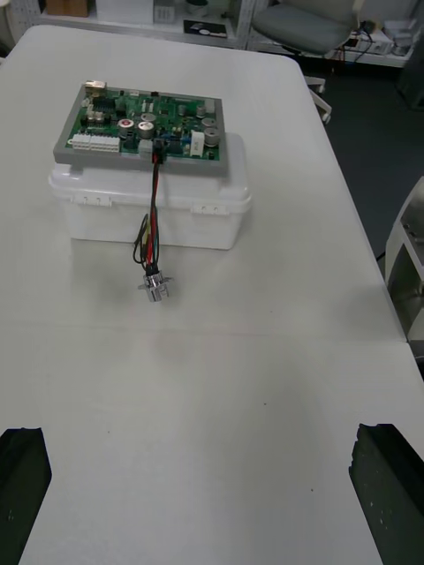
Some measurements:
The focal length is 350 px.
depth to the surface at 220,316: 447 mm
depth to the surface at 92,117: 421 mm
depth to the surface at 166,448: 346 mm
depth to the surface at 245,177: 454 mm
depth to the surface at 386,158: 2152 mm
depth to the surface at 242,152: 484 mm
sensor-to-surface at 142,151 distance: 387 mm
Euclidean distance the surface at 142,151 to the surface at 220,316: 219 mm
